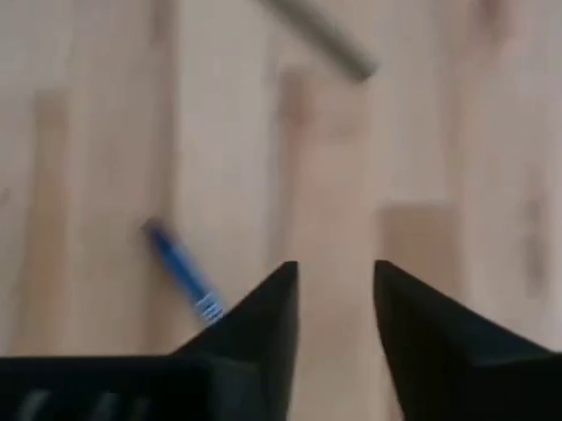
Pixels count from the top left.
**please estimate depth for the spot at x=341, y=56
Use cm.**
17.5 centimeters

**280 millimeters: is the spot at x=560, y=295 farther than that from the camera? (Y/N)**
N

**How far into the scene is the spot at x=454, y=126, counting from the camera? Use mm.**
178 millimeters

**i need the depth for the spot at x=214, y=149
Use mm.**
166 millimeters

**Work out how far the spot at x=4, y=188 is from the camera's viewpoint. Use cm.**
15.6 centimeters

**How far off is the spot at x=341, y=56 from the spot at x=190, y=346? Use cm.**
15.3 centimeters

